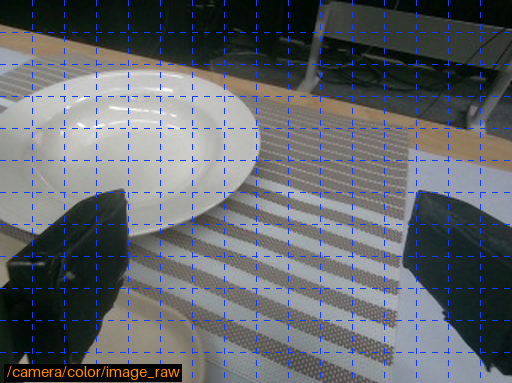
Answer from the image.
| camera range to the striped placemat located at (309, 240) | 10 in |
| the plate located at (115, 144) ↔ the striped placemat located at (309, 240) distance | 7 in |
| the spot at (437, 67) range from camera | 75 in |
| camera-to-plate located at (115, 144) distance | 12 in |
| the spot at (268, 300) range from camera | 8 in |
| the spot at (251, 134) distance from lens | 11 in |
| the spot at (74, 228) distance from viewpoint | 3 in |
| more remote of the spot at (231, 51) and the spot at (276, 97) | the spot at (231, 51) |
